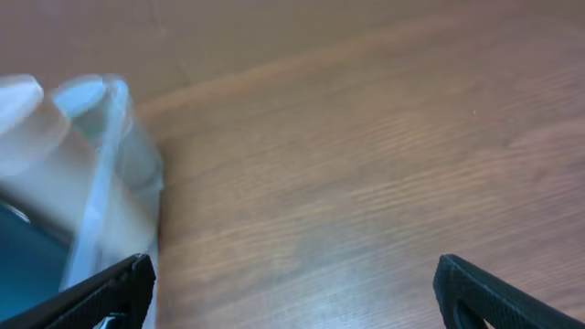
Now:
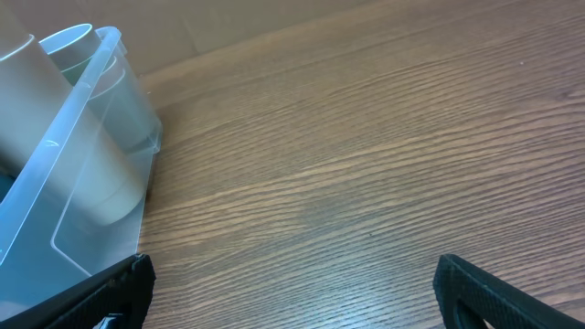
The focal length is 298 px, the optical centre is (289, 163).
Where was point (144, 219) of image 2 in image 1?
[159, 257]
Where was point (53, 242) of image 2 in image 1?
hidden
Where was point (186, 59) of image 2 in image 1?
[179, 90]
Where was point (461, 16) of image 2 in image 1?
[428, 61]
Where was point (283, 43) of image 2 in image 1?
[271, 78]
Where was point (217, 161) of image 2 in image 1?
[219, 200]
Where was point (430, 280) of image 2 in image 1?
[401, 308]
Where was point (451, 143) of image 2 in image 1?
[417, 188]
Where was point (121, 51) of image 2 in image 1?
[128, 103]
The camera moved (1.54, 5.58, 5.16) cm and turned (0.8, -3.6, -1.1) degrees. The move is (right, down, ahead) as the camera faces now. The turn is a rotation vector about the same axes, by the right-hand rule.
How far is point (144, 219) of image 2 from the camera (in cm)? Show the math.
In image 1: (159, 257)
Lens distortion: small
Corrected for the turn = (159, 257) rotated by (-0.8, 3.6, 1.1) degrees = (178, 257)
Disparity in y = 257 - 219 = 38 px
Pixels from centre = 257 - 163 = 94 px
Depth = (focal length · move down - pixels from centre · move ahead) / disparity = (298 · 5.58 - 94 · 5.16) / 38 = (1662.84 - 485.04) / 38 = 1177.8 / 38 = 31.0 cm
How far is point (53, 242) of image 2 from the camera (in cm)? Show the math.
In image 1: hidden, so can't triangulate
Depth by eye ≈ 18.6 cm
